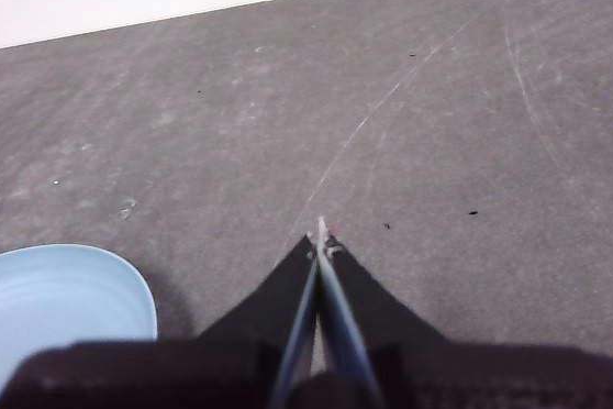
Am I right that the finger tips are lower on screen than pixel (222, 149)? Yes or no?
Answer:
Yes
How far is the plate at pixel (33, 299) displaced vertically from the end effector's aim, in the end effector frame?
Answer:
Down: 11.9 centimetres
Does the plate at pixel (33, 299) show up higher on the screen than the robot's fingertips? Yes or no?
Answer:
No
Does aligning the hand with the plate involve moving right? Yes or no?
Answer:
No
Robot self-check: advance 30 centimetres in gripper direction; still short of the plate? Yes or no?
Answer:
No
